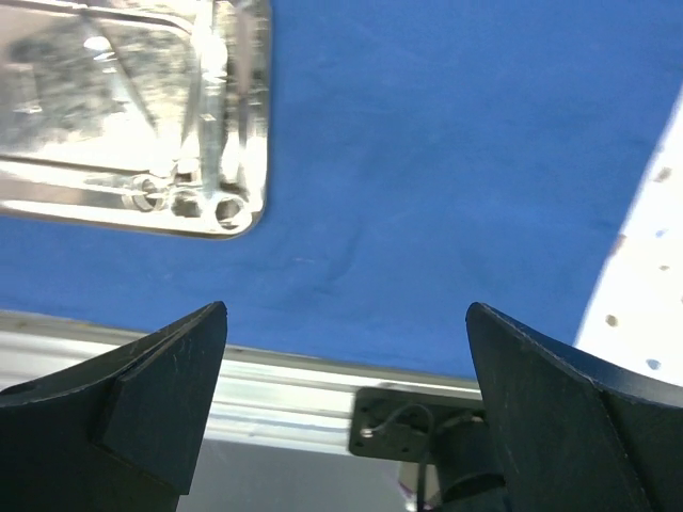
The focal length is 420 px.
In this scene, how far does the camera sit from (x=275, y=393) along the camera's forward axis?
1.160 ft

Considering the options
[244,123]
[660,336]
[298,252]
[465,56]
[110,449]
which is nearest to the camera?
[110,449]

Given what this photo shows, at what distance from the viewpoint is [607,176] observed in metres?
0.262

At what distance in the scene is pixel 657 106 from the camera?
0.243m

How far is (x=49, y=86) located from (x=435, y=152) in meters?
0.241

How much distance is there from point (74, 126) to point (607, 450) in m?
0.314

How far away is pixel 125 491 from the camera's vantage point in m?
0.083

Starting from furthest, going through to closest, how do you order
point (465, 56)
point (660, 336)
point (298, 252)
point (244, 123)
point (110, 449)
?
point (660, 336), point (298, 252), point (244, 123), point (465, 56), point (110, 449)

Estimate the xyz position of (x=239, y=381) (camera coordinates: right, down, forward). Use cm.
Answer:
(-9.2, 9.9, 35.0)

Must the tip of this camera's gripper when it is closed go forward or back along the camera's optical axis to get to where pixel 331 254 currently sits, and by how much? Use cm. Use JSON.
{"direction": "forward", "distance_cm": 14.4}

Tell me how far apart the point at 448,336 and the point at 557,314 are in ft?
0.263

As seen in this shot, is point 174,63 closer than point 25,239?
Yes

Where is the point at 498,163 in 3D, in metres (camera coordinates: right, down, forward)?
(0.093, -0.062, 0.262)

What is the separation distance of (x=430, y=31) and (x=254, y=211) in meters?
0.152

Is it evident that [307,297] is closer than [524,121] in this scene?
No

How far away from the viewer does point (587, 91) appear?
24.1 cm

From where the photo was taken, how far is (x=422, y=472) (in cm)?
37.0

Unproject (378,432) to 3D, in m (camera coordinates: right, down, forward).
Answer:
(0.024, 0.144, 0.354)

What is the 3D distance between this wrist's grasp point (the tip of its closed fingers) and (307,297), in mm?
162

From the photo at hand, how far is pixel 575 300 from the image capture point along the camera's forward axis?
0.983 ft

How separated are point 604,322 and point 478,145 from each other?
0.174 meters

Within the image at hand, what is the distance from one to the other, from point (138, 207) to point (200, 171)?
0.171ft

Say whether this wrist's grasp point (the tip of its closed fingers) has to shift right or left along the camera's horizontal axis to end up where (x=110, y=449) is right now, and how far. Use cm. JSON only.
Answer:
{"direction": "left", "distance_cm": 4.3}

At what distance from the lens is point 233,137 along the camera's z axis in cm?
26.1

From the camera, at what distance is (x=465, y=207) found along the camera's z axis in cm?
27.5

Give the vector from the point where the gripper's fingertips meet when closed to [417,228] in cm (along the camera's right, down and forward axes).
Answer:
(4.7, -4.1, 13.4)
